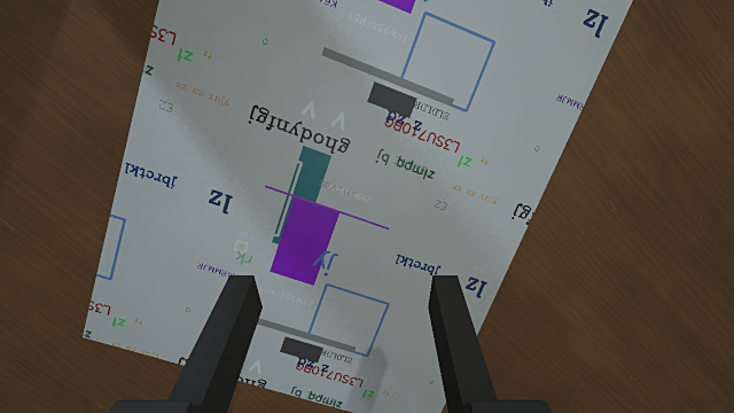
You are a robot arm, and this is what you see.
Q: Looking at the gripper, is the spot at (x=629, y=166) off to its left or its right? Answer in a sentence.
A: In the photo, the spot at (x=629, y=166) is found to the right of the gripper.
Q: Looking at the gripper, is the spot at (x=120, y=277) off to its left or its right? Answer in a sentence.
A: In the photo, the spot at (x=120, y=277) is found to the left of the gripper.
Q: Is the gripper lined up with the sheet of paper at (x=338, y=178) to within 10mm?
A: No
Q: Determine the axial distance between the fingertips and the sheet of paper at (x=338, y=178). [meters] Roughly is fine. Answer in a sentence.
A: For the fingertips to be even with the sheet of paper at (x=338, y=178), the arm must advance 0.06m.
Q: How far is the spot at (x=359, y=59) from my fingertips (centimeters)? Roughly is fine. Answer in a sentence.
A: The distance separating the spot at (x=359, y=59) from the fingertips is 11cm.
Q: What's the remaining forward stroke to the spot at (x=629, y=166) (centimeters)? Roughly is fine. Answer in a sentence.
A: For the fingertips to be even with the spot at (x=629, y=166), the arm must advance 6cm.
